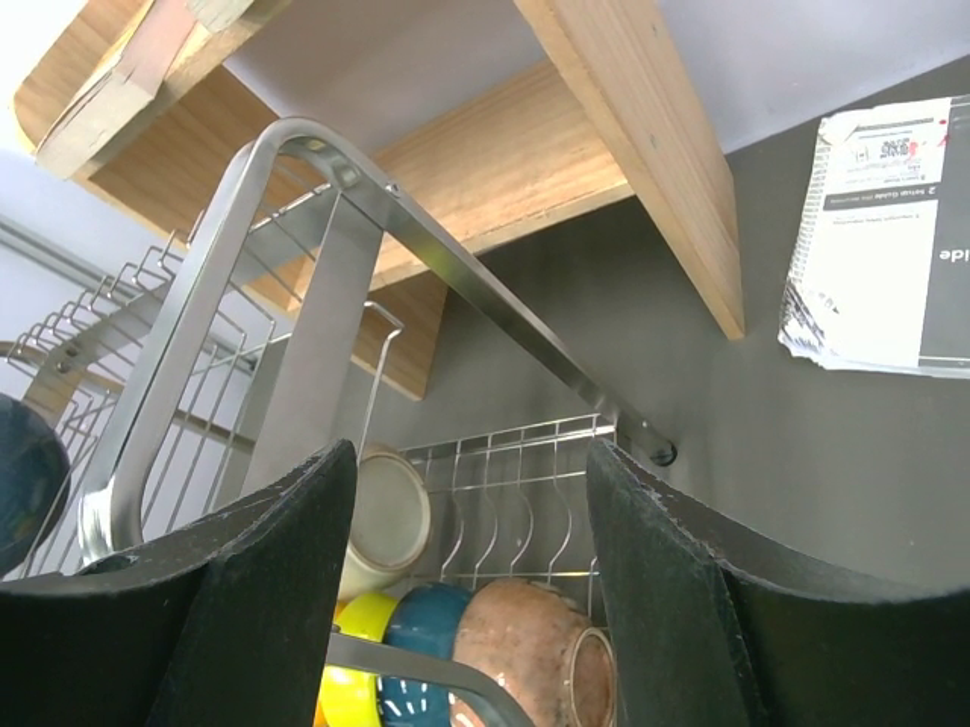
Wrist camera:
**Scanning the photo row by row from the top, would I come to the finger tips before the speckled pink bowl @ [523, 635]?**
Yes.

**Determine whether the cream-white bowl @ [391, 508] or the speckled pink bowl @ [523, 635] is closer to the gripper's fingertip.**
the speckled pink bowl

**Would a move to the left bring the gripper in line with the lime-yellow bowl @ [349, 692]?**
yes

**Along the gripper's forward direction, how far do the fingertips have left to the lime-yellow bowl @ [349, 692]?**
0.015 meters or so.

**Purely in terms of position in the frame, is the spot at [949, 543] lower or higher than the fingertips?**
The spot at [949, 543] is lower in the frame.

